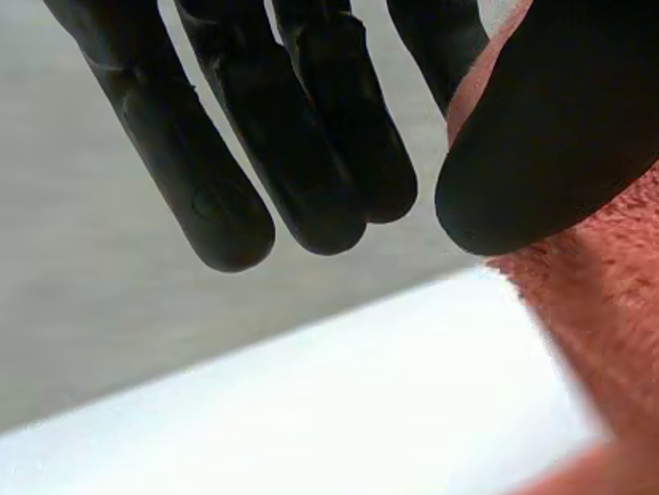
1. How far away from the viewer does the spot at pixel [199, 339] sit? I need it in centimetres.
I'd estimate 57.1 cm.
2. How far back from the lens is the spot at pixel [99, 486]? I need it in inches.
Roughly 13.6 in from the viewpoint.
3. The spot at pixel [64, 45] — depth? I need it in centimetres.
Its depth is about 52.1 cm.
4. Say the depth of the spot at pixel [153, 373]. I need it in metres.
Estimated at 0.543 m.
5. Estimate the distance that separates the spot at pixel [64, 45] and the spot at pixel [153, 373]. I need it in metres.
Around 0.274 m, point to point.
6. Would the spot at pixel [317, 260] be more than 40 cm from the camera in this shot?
yes
